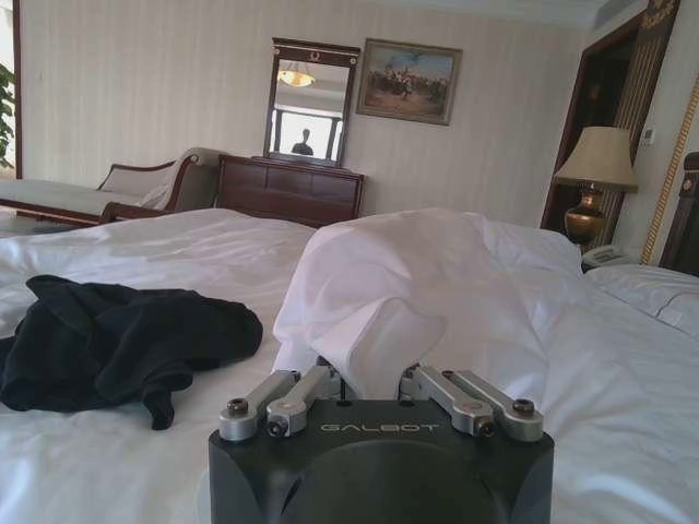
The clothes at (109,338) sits 51.2 centimetres from the camera.
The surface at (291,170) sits 333.8 centimetres from the camera.
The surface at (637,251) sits 223.6 centimetres from the camera.
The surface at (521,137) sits 356.6 centimetres from the camera.
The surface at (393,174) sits 373.1 centimetres from the camera.
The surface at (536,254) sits 85.9 centimetres from the camera.
